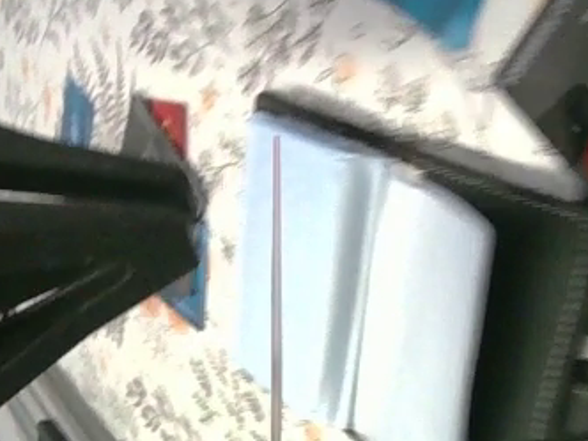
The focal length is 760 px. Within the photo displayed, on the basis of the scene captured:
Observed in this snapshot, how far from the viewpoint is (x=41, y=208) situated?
15.3 centimetres

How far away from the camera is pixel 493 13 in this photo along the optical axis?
0.656 ft

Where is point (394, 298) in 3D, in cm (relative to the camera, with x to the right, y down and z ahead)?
(2.9, 2.3, 22.4)

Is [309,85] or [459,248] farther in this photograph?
[309,85]

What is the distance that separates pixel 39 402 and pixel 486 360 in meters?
0.503

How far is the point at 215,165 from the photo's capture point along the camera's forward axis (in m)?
0.334

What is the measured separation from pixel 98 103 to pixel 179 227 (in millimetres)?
310

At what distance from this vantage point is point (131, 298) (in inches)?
6.63

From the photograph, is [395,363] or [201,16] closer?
[395,363]

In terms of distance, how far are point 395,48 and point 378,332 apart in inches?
3.38

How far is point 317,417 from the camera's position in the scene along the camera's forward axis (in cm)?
26.2

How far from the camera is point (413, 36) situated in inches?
8.88

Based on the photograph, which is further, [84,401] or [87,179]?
[84,401]

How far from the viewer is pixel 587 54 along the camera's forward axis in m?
0.177

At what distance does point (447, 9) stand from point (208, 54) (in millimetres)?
144

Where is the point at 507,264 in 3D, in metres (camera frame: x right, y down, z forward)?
(0.054, 0.011, 0.194)

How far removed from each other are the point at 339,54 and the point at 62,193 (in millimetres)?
121

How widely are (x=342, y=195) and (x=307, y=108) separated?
0.049 metres

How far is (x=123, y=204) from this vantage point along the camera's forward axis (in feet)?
0.526

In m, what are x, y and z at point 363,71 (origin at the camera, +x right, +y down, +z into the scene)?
(0.022, -0.047, 0.245)

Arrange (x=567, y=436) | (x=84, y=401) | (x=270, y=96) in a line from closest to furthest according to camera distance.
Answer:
(x=567, y=436) → (x=270, y=96) → (x=84, y=401)

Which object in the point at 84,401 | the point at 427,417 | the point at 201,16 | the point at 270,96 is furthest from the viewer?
the point at 84,401

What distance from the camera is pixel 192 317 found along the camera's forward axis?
1.194 feet
